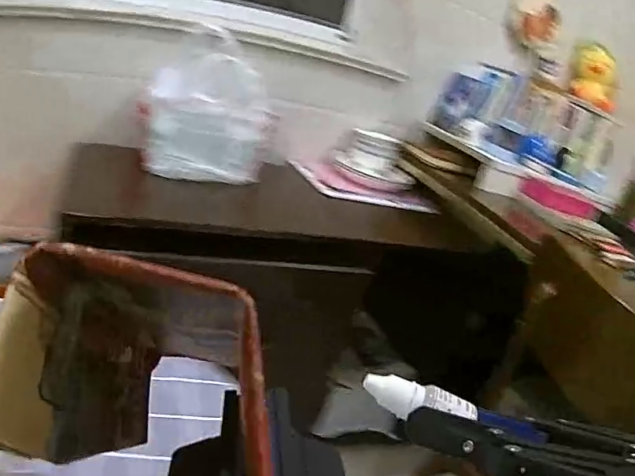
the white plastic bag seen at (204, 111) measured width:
0.24m
